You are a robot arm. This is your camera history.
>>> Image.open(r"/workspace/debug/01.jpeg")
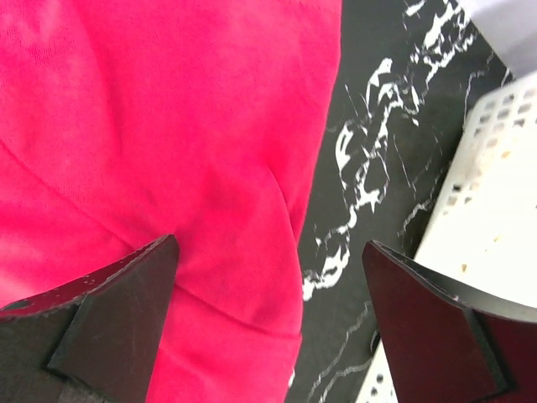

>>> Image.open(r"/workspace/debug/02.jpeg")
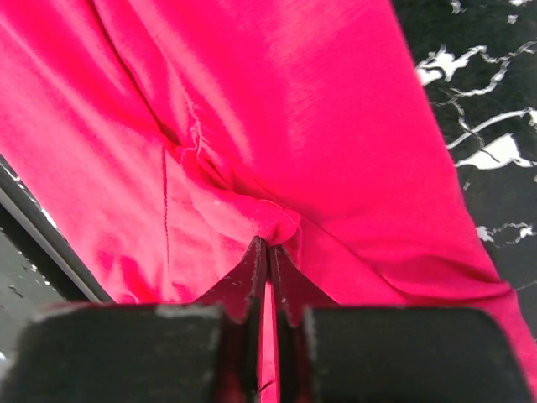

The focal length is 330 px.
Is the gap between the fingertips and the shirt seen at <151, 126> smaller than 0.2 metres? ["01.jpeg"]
Yes
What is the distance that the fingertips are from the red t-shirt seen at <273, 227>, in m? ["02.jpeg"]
0.010
